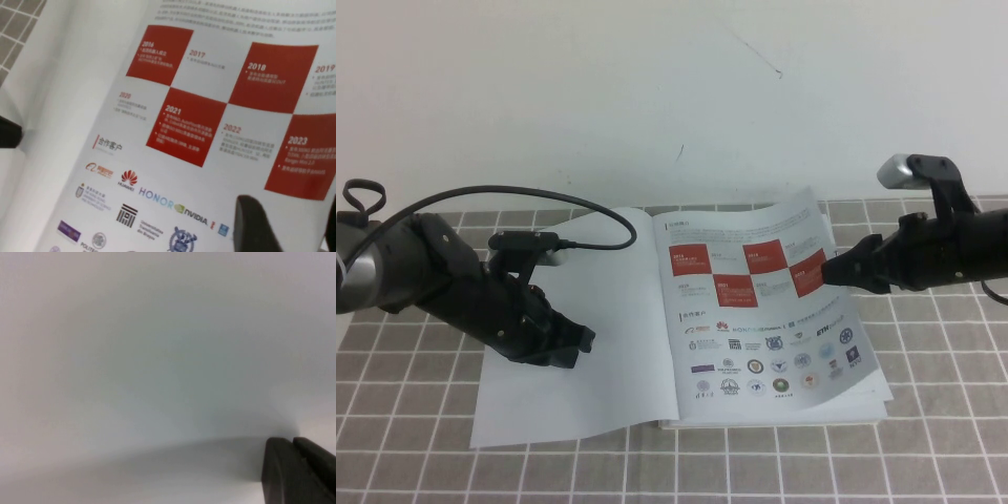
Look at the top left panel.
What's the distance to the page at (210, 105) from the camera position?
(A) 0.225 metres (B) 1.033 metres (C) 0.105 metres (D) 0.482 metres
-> A
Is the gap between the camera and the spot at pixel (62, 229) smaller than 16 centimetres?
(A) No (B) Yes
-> A
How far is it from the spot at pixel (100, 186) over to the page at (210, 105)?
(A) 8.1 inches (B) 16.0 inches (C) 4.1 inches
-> C
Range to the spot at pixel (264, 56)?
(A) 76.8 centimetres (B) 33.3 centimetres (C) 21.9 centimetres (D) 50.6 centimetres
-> C
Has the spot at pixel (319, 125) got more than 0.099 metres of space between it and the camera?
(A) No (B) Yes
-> B
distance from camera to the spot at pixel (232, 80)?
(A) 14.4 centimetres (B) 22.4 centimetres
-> B
